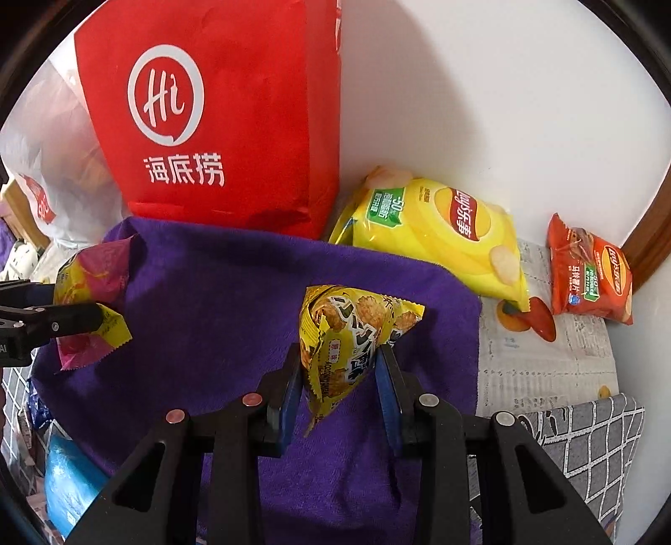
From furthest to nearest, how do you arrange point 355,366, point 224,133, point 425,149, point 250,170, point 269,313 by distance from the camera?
point 425,149 > point 269,313 > point 250,170 > point 224,133 > point 355,366

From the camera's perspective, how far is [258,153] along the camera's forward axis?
14.2 cm

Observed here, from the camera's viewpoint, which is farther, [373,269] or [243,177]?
[373,269]

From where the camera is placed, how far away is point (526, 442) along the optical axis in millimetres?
49

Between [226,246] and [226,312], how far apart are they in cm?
5.7

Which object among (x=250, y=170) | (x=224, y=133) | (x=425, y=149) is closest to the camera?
(x=224, y=133)

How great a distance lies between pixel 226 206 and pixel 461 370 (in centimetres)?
20.4

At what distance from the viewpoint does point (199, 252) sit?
0.679 ft

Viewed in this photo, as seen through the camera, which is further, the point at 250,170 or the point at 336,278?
the point at 336,278

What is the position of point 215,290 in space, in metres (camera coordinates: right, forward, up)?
(-0.103, 0.194, -0.005)

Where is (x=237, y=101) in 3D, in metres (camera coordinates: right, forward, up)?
(-0.061, 0.114, 0.107)

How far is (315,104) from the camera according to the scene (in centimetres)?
12.7

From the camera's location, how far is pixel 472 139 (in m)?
0.20

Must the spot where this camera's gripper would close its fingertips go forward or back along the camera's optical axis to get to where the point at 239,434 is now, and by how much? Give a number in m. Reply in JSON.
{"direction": "back", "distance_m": 0.072}

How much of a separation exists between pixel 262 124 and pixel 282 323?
0.441ft

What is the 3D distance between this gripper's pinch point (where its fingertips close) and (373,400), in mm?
44

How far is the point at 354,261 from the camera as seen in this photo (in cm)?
18.8

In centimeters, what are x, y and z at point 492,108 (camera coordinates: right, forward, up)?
(14.2, 16.8, 16.5)

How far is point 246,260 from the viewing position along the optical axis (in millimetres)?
203

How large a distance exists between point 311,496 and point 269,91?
228 mm

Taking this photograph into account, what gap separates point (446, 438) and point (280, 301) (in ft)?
0.51

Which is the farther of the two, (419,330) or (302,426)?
(419,330)

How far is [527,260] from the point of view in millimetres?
253

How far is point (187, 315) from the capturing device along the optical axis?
18.1 centimetres

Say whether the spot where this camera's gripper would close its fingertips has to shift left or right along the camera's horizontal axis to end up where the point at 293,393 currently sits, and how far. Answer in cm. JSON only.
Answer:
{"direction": "left", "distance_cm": 1.8}

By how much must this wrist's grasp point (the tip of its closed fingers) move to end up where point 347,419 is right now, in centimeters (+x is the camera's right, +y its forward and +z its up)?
(0.3, 1.2, -4.5)

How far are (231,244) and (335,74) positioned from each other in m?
0.16
